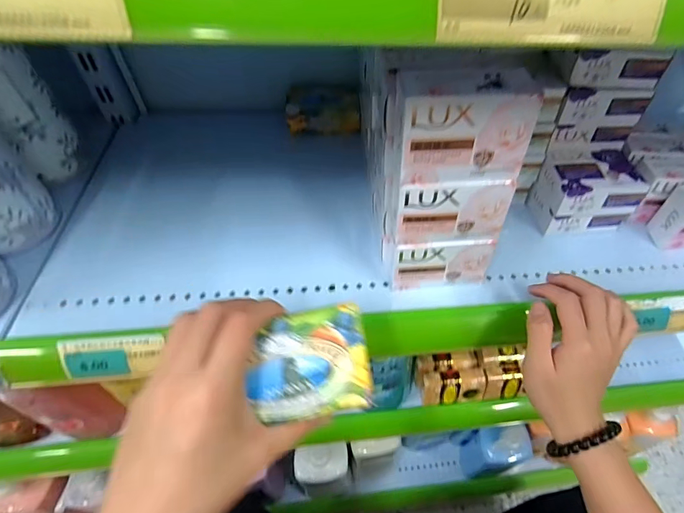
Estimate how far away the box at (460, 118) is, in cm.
28.0
